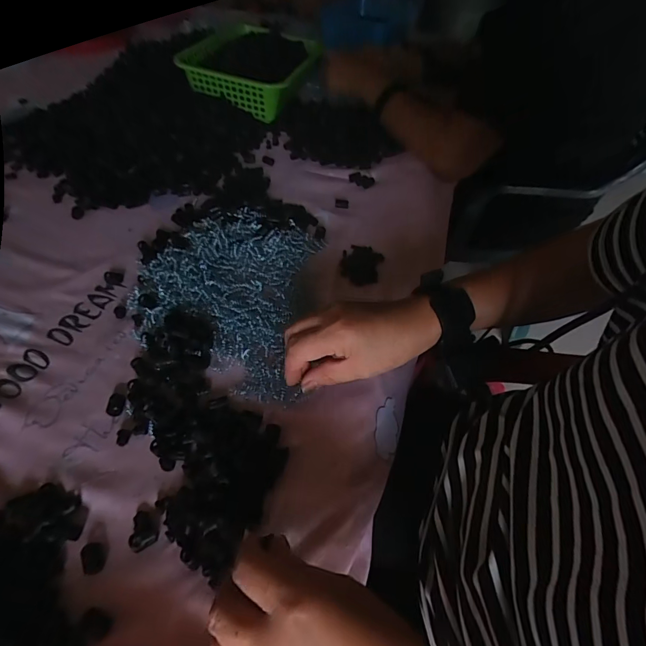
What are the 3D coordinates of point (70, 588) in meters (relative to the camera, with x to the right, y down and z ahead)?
(-0.184, 0.194, 0.282)

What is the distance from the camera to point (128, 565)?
0.972 ft

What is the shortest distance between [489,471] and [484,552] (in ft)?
0.203

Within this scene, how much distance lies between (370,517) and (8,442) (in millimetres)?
332

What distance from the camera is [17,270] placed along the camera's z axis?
1.576 feet

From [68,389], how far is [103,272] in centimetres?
15.8

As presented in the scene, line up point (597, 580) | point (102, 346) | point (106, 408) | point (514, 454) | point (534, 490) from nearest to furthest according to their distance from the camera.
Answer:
1. point (597, 580)
2. point (534, 490)
3. point (514, 454)
4. point (106, 408)
5. point (102, 346)

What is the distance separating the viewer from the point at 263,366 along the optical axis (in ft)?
1.329

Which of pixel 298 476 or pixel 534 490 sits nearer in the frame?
pixel 534 490

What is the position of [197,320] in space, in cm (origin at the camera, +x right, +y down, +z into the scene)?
(-13.8, -0.3, 42.5)

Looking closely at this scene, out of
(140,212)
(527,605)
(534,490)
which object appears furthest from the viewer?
(140,212)

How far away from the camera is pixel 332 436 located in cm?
36.5

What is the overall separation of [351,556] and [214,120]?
65.4 cm

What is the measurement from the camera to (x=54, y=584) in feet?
0.925

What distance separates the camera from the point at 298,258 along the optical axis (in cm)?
50.4

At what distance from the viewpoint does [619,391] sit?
0.754 feet

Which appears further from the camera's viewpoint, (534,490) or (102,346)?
(102,346)

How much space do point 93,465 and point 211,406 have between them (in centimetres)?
11.0

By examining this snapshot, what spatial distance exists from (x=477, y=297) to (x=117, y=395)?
353mm

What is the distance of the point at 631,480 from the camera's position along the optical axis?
0.696ft

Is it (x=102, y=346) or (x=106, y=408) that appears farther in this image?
(x=102, y=346)

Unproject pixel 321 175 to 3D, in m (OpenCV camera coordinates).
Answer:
(-0.002, -0.240, 0.634)

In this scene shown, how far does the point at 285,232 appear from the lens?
0.523 metres
